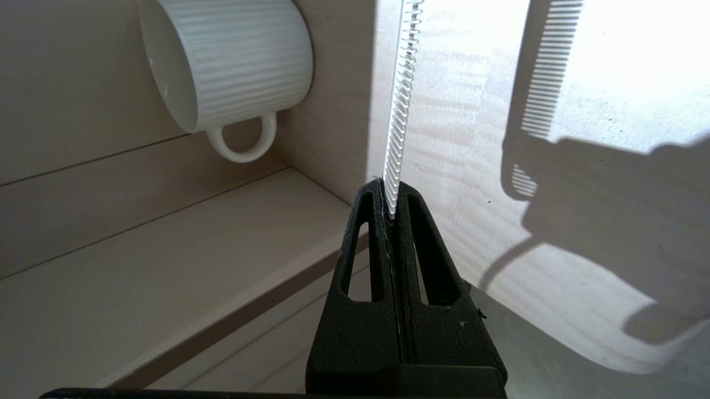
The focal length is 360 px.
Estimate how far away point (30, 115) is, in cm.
24.6
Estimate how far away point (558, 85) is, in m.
0.16
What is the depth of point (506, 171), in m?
0.20
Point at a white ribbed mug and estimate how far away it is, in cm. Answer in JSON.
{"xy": [228, 46], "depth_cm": 23.4}
